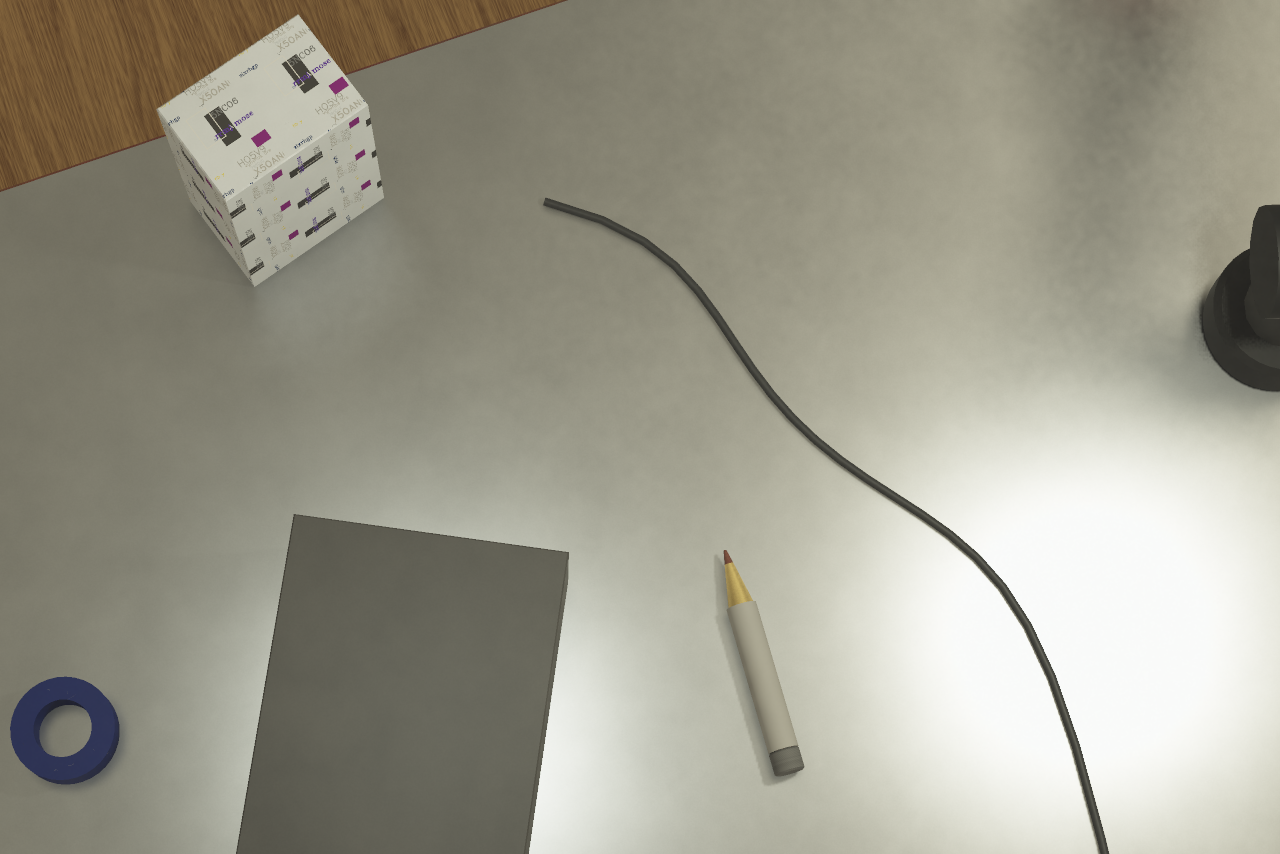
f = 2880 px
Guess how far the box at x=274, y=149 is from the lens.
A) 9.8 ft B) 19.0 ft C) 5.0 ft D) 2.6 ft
C
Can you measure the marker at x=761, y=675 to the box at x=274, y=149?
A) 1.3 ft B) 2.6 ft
A
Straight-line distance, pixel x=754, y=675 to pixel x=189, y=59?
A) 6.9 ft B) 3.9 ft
B
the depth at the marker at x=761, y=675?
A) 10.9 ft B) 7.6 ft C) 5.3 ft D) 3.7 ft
C
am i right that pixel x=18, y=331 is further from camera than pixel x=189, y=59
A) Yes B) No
B
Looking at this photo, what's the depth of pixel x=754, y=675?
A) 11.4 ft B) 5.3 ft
B
